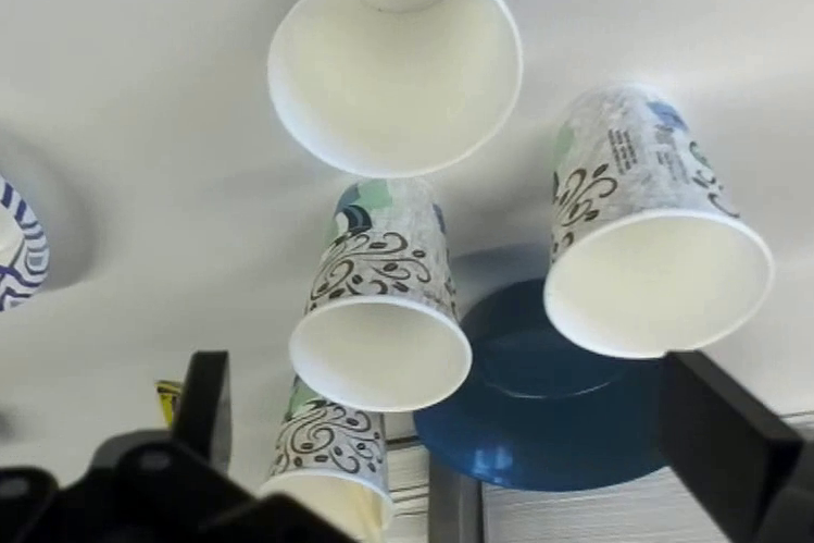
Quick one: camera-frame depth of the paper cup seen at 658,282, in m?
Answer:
roughly 0.36 m
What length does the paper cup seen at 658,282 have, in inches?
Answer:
roughly 5 in
